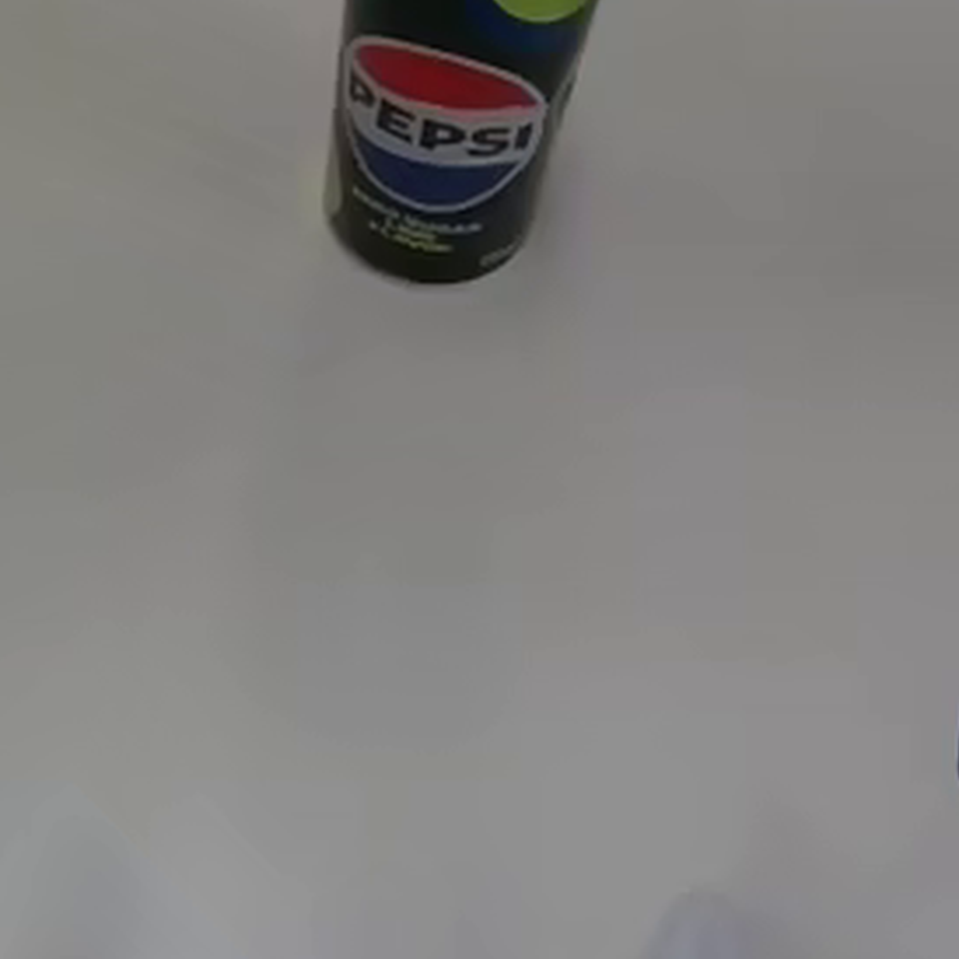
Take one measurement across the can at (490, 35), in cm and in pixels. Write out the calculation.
Real size ≈ 4.7 cm
Edges: (346, 14), (578, 49)
Size in pixels = √((578 − 346)² + (49 − 14)²) = 235 px
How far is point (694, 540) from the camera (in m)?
0.301
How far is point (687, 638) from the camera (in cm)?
28.8
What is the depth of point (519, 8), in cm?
25.5
